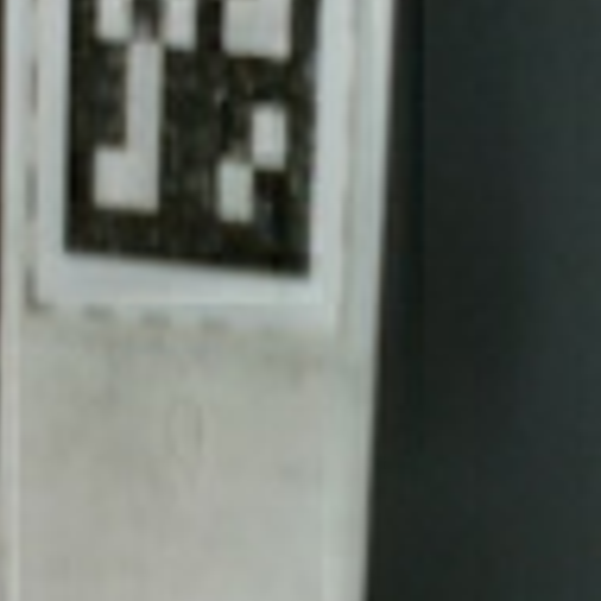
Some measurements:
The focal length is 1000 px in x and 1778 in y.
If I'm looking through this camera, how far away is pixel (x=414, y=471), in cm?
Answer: 11.0 cm
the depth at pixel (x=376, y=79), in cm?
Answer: 8.0 cm
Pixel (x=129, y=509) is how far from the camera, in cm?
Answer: 8.2 cm
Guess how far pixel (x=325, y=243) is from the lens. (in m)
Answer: 0.081 m
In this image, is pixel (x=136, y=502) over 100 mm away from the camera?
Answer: no
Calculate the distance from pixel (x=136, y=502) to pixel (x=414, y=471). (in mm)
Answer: 39 mm
